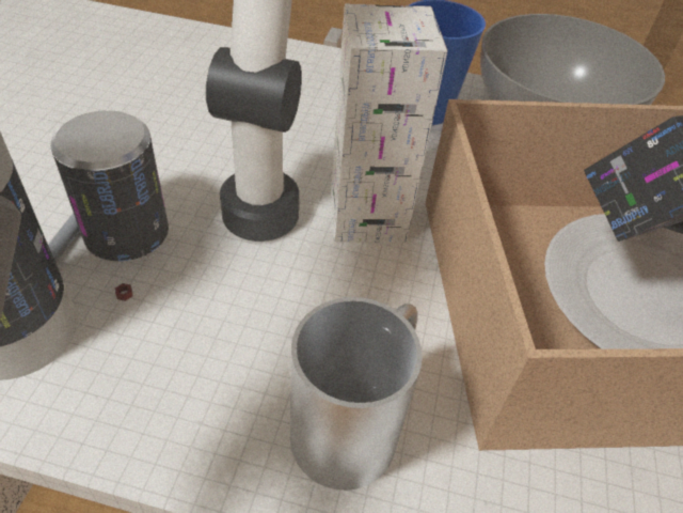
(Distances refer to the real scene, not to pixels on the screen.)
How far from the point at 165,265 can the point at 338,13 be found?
2498mm

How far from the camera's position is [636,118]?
53.5 centimetres

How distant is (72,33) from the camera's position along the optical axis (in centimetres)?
78.0

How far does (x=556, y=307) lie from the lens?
1.708ft

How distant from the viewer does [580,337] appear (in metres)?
0.501

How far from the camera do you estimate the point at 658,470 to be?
42.9cm

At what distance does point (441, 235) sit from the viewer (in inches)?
21.23

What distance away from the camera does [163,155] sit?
0.627 metres

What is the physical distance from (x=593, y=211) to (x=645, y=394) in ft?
0.890

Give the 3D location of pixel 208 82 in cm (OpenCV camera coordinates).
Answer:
(-9.9, -13.0, 45.1)

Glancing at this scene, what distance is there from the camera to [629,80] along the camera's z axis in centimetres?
70.0

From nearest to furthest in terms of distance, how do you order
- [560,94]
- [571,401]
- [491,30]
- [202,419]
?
[571,401], [202,419], [491,30], [560,94]

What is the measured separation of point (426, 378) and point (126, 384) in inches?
8.89

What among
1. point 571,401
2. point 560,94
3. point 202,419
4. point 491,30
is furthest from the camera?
point 560,94

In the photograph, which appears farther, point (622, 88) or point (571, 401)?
point (622, 88)

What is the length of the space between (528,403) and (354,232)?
0.755ft

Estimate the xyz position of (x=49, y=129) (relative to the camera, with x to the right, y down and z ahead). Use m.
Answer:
(-0.311, -0.135, 0.643)

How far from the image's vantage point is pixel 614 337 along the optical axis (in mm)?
489

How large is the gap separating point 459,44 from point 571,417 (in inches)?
15.19

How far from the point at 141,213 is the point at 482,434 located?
31.6cm

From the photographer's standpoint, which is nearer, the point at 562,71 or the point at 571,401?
the point at 571,401

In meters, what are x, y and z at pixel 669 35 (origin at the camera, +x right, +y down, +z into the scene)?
(1.063, -0.714, 1.953)
